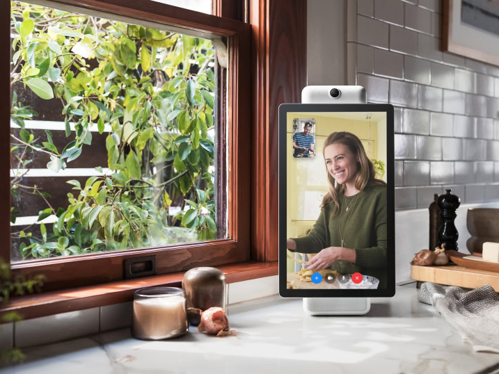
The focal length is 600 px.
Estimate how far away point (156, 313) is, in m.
1.16
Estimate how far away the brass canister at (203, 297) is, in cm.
127.9
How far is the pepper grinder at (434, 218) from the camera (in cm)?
182.6
